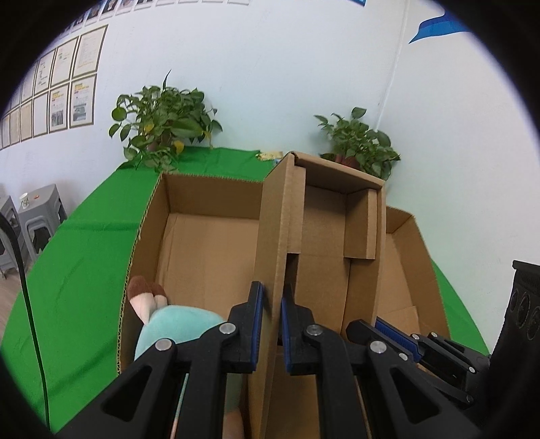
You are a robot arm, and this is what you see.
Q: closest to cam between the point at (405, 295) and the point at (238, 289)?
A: The point at (238, 289)
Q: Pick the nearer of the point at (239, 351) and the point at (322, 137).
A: The point at (239, 351)
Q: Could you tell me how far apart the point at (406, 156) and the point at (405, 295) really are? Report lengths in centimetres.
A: 77.2 cm
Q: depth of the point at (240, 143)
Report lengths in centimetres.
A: 100.6 cm
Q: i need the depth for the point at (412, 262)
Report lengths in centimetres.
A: 32.8 cm
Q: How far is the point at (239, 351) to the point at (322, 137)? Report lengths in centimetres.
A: 115.2 cm
